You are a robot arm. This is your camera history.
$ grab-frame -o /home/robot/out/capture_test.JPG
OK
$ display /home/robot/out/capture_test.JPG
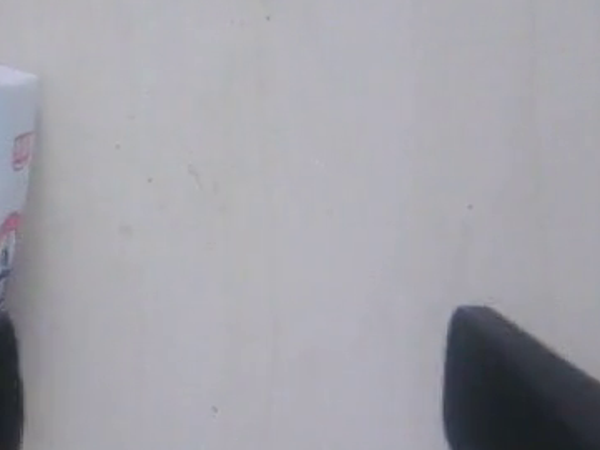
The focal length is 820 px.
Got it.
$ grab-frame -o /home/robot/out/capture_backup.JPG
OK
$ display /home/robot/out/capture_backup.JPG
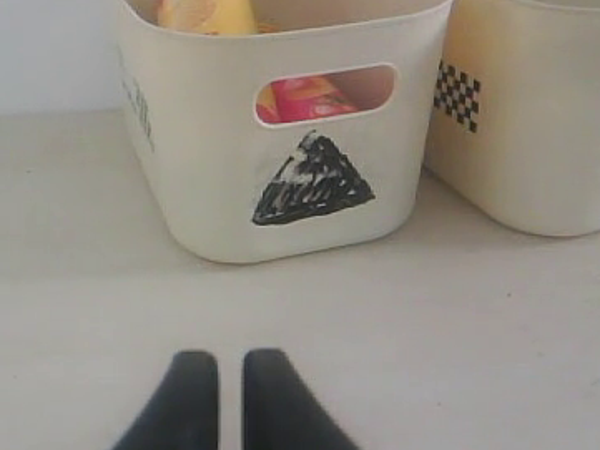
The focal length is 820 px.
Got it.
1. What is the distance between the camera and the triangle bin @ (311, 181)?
455 mm
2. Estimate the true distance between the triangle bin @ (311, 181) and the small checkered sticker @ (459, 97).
117 mm
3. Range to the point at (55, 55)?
642 mm
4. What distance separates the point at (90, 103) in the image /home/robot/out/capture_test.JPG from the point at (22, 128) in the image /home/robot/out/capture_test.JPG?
34 mm
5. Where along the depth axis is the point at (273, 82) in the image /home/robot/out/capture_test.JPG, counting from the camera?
258 mm
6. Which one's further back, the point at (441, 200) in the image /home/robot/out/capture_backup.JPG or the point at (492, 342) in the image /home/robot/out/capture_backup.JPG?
the point at (441, 200) in the image /home/robot/out/capture_backup.JPG
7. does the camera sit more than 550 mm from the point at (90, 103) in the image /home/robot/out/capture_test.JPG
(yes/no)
no
